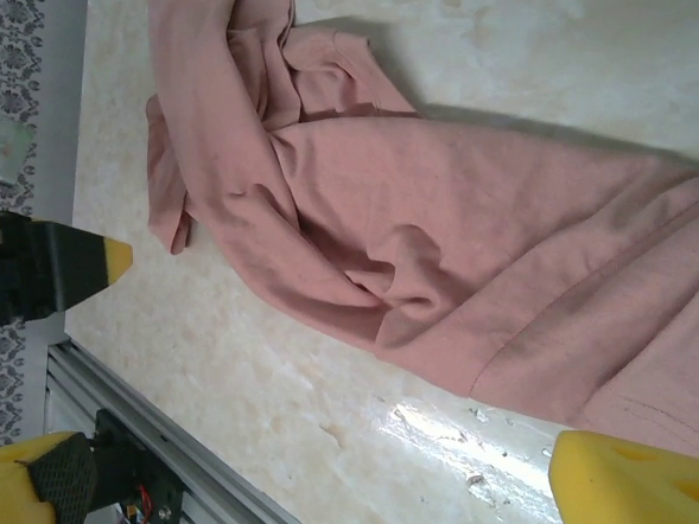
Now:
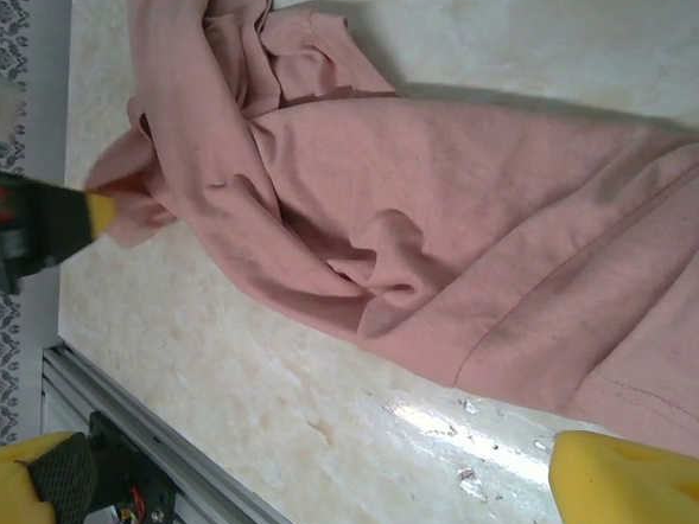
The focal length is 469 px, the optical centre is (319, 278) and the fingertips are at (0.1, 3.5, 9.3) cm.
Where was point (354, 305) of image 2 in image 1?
[371, 315]
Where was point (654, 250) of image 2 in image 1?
[664, 277]
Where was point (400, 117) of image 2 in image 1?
[421, 138]
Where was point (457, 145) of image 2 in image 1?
[476, 167]
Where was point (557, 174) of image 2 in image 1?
[571, 200]
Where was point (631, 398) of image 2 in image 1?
[638, 412]
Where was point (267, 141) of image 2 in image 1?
[288, 153]
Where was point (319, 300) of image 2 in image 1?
[337, 309]
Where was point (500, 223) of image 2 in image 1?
[516, 243]
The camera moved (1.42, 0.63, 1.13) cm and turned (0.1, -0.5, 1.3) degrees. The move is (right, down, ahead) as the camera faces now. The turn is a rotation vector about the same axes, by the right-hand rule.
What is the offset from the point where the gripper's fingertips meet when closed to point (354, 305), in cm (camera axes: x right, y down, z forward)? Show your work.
Match in image 1: (371, 315)
Lens distortion: small
With the camera's turn undone = (371, 315) rotated by (-0.1, 0.5, -1.3) degrees = (376, 315)
Disparity in x = 376 - 354 = 22 px
Pixels from centre = 376 - 319 = 57 px
Depth = (focal length * move right - pixels from centre * move ahead) / disparity = (469 * 1.42 - 57 * 1.13) / 22 = (665.98 - 64.41) / 22 = 601.57 / 22 = 27.3 cm
Right of the camera = (x - centre x) * depth / focal length = (354 - 319) * 27.3 / 469 = 2.0 cm
Down from the camera = (y - centre y) * depth / focal length = (305 - 278) * 27.3 / 469 = 1.6 cm
Offset = (right, down, depth) - fingertips = (2.0, 1.6, 27.3) - (0.1, 3.5, 9.3) = (1.9, -1.9, 18.0) cm
Would closing now pinch that exact spot? no
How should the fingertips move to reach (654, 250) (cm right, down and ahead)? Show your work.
Match in image 1: (664, 277)
Lens distortion: small
With the camera's turn undone = (664, 277) rotated by (-0.1, 0.5, -1.3) degrees = (670, 270)
Disparity in y = 270 - 250 = 20 px
Pixels from centre = 270 - 278 = -8 px
Depth = (focal length * move down - pixels from centre * move ahead) / disparity = (469 * 0.63 - (-8) * 1.13) / 20 = (295.47 - (-9.04)) / 20 = 304.51 / 20 = 15.2 cm
Right of the camera = (x - centre x) * depth / focal length = (654 - 319) * 15.2 / 469 = 10.9 cm
Down from the camera = (y - centre y) * depth / focal length = (250 - 278) * 15.2 / 469 = -0.9 cm
Offset = (right, down, depth) - fingertips = (10.9, -0.9, 15.2) - (0.1, 3.5, 9.3) = (10.8, -4.4, 5.9) cm
Would closing now pinch that exact spot? no
